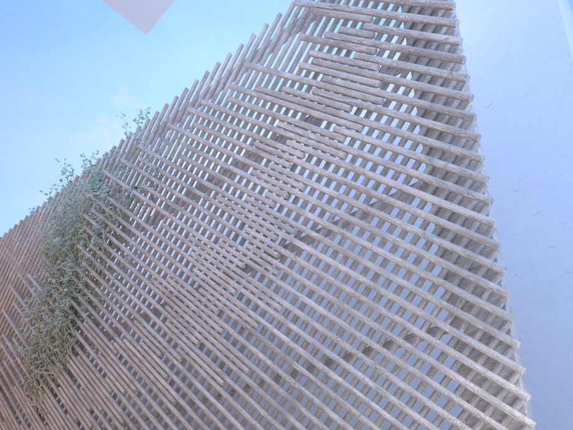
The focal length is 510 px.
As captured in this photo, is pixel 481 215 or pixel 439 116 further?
pixel 439 116

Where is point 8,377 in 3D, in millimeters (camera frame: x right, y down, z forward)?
(-2569, 1413, 4519)

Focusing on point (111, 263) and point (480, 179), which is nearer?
point (480, 179)

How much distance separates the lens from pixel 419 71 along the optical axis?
3.03 meters

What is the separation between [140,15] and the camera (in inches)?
150

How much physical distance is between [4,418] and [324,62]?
150 inches

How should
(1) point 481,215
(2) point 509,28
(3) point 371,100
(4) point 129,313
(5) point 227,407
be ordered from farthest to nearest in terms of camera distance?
(2) point 509,28 > (4) point 129,313 > (3) point 371,100 > (5) point 227,407 > (1) point 481,215

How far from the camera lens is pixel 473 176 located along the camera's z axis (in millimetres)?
2534

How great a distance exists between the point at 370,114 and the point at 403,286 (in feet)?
3.62

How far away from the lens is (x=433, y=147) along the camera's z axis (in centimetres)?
276

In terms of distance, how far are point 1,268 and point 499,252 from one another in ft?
16.7

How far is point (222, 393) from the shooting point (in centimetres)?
285

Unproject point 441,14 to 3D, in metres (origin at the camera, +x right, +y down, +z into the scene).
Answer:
(0.79, -0.96, 3.19)

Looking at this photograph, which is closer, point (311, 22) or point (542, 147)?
point (542, 147)

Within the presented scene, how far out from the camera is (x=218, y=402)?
285 centimetres

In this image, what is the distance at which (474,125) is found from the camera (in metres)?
2.74

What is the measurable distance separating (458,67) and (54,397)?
140 inches

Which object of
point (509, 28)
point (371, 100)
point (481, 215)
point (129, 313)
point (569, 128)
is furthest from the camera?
point (509, 28)

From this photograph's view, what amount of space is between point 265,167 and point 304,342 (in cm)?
118

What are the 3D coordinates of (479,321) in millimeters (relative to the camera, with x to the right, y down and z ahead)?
(820, 426, 2168)

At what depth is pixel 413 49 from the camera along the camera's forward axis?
3105mm

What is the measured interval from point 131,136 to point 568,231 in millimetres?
3441

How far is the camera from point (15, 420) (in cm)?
414
